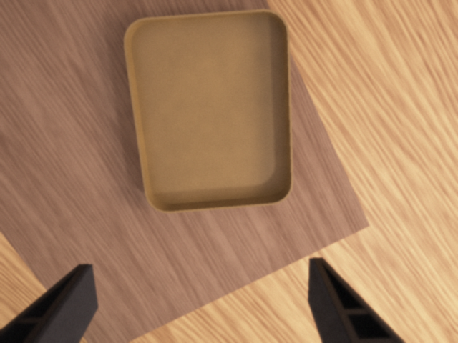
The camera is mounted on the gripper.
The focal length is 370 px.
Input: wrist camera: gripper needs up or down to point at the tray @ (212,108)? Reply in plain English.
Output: It's up.
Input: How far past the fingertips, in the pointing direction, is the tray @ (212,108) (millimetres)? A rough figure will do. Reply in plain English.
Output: Something like 310 mm.
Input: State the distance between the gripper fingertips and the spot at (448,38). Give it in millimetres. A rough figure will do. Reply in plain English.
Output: About 414 mm from the spot at (448,38).
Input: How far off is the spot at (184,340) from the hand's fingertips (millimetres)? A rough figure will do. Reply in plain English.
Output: I estimate 428 mm.
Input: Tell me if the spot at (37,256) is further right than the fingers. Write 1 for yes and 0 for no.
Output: 0
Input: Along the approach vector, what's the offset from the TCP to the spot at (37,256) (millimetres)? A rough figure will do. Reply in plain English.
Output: About 308 mm, forward only.
